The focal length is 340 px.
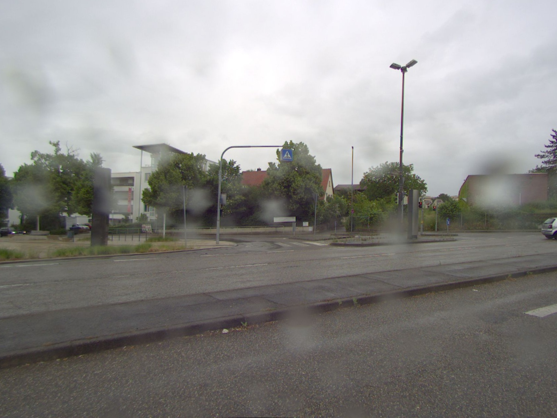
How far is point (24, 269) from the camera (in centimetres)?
836

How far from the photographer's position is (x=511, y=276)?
8.35 metres

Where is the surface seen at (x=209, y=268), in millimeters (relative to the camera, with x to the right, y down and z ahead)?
(-1806, 1471, 8796)

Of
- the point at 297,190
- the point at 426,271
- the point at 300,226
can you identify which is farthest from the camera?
the point at 300,226

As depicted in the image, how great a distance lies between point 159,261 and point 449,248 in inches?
477

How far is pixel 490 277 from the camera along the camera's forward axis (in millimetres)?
8041

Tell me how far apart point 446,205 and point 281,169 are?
64.5 ft

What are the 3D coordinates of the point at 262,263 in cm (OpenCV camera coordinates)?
(-46, 150, 986)

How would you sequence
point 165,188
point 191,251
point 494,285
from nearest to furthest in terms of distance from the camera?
point 494,285 → point 191,251 → point 165,188

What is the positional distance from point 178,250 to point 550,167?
7807 centimetres

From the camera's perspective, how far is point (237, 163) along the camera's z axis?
67.5 m

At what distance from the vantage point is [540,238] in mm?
21035

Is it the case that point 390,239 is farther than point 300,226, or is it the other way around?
point 300,226

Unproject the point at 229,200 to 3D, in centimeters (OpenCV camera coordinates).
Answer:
(-669, -117, 4587)

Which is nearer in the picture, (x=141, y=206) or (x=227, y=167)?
(x=227, y=167)

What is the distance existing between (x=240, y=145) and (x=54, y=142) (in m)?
48.1

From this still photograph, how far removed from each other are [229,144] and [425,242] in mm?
13366

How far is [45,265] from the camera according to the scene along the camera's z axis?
30.1 ft

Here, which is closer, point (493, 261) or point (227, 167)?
point (493, 261)

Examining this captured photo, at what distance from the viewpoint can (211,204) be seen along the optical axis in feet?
157

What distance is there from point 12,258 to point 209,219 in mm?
38885

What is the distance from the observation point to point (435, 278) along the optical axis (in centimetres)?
719

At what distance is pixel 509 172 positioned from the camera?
7167 centimetres
